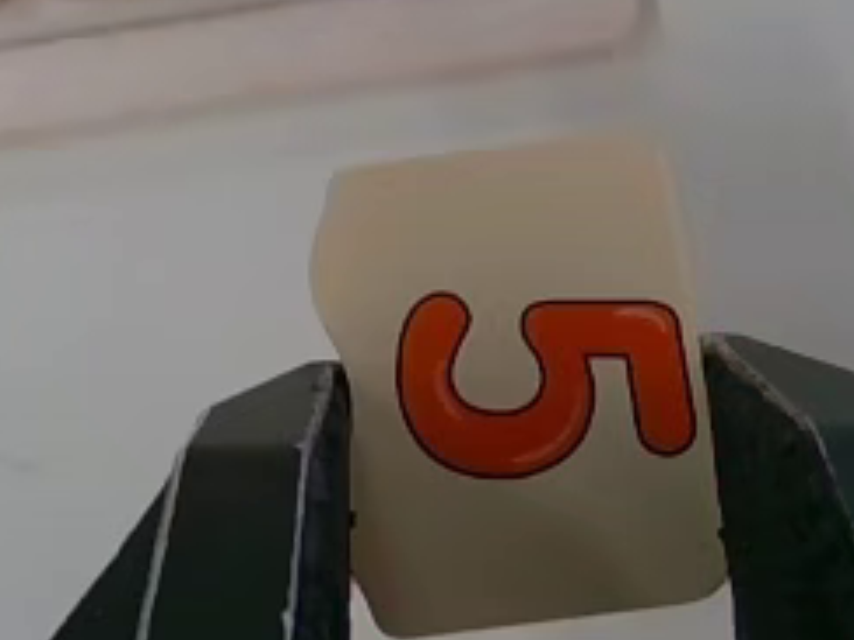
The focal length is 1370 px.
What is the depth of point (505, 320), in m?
0.100
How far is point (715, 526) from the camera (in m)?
0.096
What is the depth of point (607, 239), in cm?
10.2
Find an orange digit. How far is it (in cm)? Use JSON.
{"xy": [558, 421], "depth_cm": 9.8}
